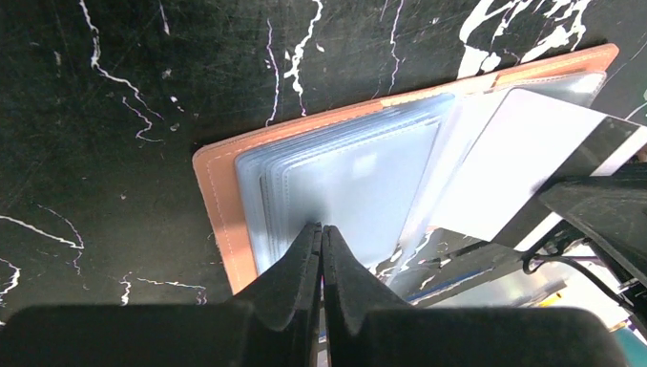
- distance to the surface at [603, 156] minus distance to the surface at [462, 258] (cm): -18.3
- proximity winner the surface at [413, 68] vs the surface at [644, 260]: surface at [413, 68]
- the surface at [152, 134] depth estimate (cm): 10.2
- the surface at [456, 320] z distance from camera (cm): 3.3
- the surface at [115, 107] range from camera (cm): 9.2
